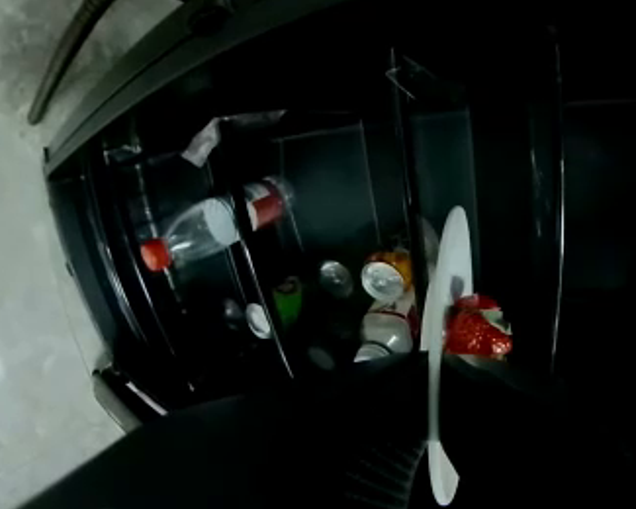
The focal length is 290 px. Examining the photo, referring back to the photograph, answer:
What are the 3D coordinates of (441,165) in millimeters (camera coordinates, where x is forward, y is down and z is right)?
(308, -103, 138)

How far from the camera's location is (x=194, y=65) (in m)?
0.116

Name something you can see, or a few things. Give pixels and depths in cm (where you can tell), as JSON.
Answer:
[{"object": "plate", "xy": [447, 300]}, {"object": "strawberries", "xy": [476, 329], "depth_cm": 11.2}]

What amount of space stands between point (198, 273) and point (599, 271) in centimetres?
57.8

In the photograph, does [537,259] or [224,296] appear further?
[224,296]

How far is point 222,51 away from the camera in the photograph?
4.09 inches

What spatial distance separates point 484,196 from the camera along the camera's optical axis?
29.3 cm

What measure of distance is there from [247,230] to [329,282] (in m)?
0.187

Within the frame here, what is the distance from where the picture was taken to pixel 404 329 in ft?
1.077

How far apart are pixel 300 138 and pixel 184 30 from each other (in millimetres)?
330

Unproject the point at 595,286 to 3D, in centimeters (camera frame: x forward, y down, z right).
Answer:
(26.0, 5.5, 33.6)

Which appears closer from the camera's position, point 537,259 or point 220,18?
point 220,18

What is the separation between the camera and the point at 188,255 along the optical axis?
0.359m

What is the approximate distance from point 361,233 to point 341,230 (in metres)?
0.033

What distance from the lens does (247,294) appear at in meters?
0.450

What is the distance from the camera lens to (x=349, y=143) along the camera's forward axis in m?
0.380

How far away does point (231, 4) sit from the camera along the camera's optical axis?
0.093 metres

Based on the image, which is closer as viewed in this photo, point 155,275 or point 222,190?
point 222,190
